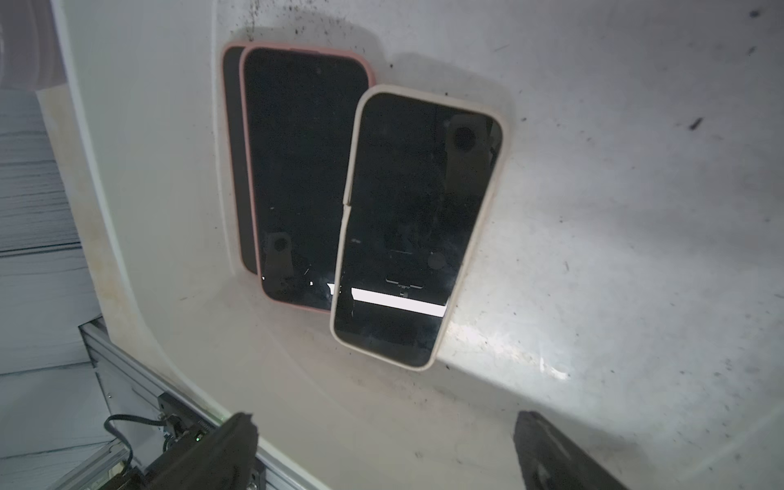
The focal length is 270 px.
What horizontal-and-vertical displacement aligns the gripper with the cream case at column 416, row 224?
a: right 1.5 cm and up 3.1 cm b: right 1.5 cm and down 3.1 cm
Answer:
a
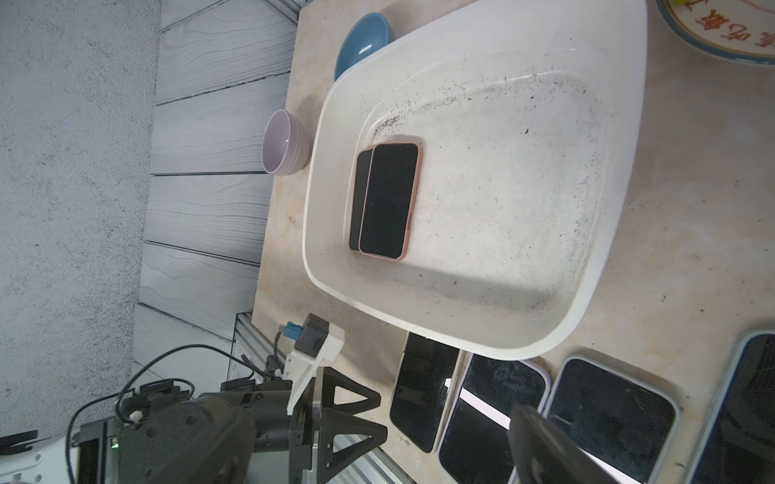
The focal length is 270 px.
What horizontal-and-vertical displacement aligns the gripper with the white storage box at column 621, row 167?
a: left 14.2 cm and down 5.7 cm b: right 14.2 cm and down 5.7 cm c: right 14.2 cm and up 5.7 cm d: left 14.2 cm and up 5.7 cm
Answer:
c
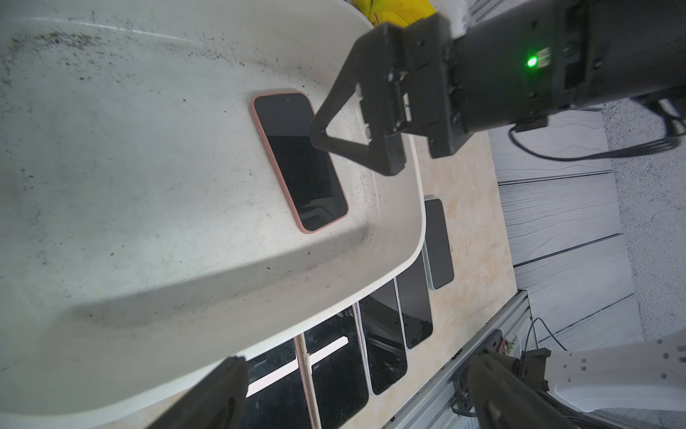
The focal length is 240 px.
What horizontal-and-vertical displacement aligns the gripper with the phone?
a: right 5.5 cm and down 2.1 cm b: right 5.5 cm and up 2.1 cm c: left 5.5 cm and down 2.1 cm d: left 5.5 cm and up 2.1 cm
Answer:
d
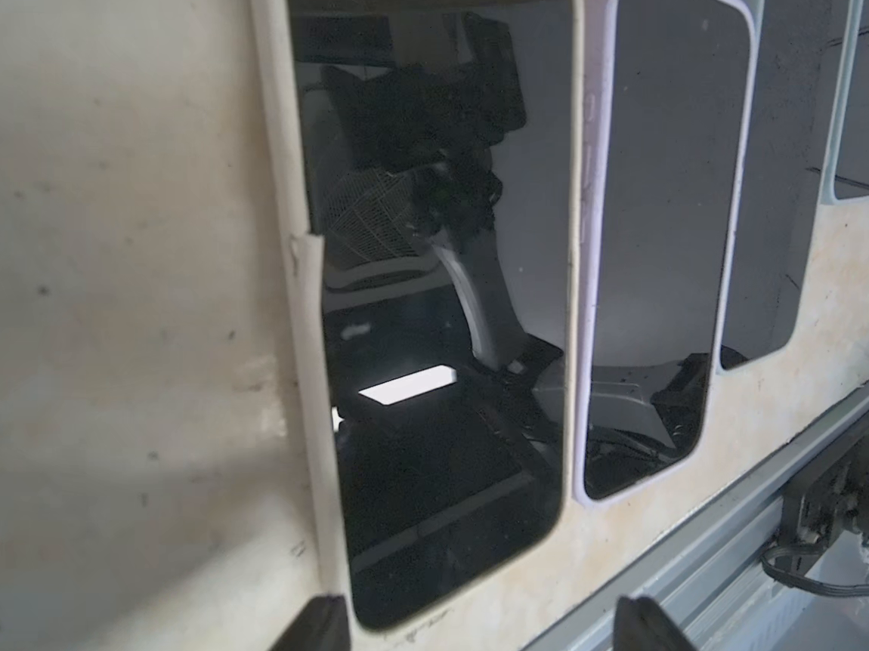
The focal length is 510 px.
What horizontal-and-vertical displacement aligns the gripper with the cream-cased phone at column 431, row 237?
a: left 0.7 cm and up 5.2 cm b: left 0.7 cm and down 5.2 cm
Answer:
a
